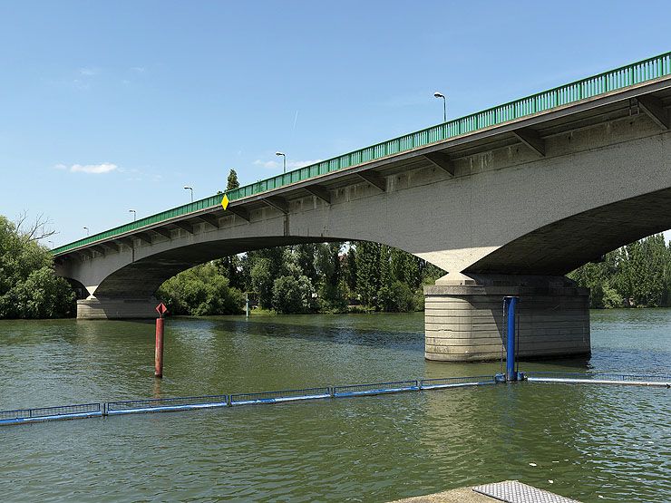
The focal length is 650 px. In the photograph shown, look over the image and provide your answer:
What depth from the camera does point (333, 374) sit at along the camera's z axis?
2781 centimetres

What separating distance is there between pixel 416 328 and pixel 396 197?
26681 mm

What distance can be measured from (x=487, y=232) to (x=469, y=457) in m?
15.5

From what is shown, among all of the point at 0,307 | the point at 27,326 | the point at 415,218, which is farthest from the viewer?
the point at 0,307

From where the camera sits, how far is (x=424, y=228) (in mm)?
31453

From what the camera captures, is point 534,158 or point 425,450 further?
point 534,158

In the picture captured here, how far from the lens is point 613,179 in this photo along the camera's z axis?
23344 millimetres

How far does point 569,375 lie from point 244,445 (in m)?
16.2

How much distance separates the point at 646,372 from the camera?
27.8m

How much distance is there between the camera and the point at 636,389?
23391mm

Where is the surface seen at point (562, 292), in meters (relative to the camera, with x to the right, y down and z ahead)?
(11.17, 2.01, 32.12)

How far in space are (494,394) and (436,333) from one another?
288 inches

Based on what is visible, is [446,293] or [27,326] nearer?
[446,293]

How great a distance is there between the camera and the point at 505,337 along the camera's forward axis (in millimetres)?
30188

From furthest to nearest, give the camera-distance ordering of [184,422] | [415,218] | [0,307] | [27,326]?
[0,307] > [27,326] > [415,218] > [184,422]

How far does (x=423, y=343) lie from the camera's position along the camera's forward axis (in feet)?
135

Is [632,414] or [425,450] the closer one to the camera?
[425,450]

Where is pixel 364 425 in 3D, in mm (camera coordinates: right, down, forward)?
(790, 4667, 17516)

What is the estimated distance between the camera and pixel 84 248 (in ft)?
239

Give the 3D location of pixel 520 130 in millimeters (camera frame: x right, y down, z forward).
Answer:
(7170, -4686, 25391)

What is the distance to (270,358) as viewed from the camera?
34625mm

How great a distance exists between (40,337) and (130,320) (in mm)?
25732

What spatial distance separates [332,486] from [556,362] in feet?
70.7
